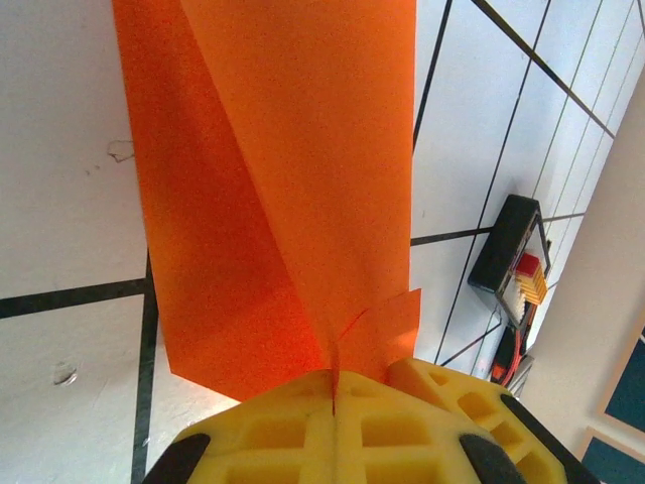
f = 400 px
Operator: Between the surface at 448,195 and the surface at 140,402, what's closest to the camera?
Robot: the surface at 140,402
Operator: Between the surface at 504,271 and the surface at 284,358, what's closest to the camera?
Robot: the surface at 284,358
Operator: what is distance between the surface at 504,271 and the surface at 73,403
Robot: ~237 millimetres
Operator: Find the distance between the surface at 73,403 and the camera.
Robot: ~87 millimetres
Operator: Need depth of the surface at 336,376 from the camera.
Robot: ~85 millimetres
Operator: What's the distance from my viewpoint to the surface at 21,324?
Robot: ~74 millimetres
